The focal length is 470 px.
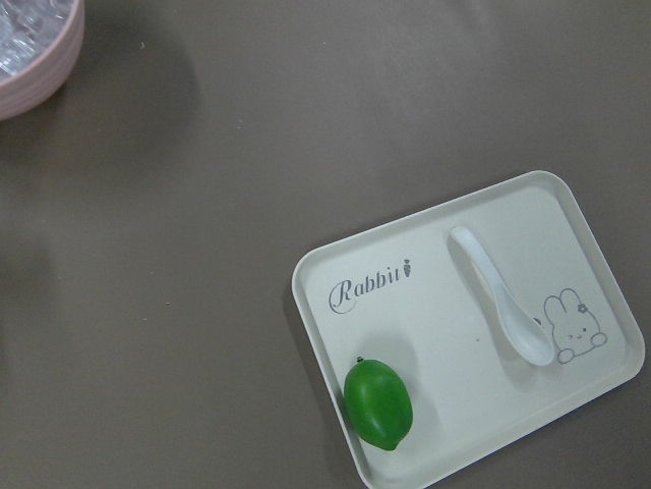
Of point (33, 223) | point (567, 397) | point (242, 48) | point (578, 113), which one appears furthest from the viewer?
point (578, 113)

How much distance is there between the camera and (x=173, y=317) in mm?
403

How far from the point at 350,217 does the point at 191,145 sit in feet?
0.536

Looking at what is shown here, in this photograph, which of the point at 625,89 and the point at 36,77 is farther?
the point at 625,89

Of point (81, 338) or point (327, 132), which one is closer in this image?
point (81, 338)

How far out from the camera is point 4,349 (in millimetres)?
375

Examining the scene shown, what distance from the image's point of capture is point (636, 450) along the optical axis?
17.56 inches

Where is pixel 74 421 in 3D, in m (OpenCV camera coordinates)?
(-0.198, 0.137, 0.371)

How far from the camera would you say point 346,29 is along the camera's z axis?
50.2 centimetres

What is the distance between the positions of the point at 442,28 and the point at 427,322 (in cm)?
32.5

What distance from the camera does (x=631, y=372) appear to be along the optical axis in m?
0.461

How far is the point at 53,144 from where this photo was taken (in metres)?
0.420

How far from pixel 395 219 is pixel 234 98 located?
0.643 ft

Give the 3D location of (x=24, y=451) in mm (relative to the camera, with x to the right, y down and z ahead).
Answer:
(-231, 156, 360)

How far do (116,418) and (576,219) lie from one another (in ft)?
1.533

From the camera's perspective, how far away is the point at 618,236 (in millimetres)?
497

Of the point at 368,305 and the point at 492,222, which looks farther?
the point at 492,222

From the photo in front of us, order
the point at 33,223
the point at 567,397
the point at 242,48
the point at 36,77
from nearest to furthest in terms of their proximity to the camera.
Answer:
the point at 36,77, the point at 33,223, the point at 567,397, the point at 242,48

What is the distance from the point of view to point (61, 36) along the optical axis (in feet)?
1.176

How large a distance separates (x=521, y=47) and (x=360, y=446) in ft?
1.508

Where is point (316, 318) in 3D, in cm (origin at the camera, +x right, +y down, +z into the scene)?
(-0.8, 6.3, 42.2)

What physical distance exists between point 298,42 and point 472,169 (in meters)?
0.222

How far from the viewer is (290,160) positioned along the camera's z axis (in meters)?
0.455
